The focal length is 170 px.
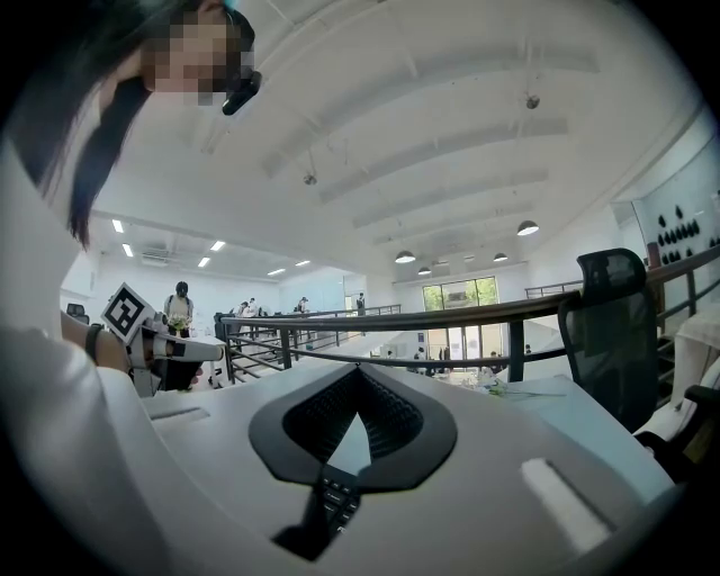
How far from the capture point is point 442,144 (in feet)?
7.820

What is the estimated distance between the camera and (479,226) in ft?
14.497

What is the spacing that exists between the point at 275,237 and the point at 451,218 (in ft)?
14.831

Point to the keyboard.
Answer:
(334, 498)

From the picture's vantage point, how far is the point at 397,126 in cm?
208.9

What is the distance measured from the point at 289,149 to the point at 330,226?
213.6 centimetres

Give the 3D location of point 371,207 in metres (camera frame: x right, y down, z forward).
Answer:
(0.291, -1.885, 4.174)

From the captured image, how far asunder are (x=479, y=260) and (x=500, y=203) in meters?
2.383

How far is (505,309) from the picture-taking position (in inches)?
20.71

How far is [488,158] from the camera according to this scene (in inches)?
95.43

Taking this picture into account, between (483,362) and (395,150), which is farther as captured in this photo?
(395,150)

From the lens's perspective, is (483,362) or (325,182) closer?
(483,362)

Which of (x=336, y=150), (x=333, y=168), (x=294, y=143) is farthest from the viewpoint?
(x=333, y=168)

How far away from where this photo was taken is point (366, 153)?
8.568 feet

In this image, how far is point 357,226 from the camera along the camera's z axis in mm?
4691

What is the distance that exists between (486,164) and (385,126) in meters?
2.228

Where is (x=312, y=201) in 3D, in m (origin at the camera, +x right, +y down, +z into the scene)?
(-1.118, -1.830, 3.668)

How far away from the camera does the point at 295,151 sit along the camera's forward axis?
7.392 ft
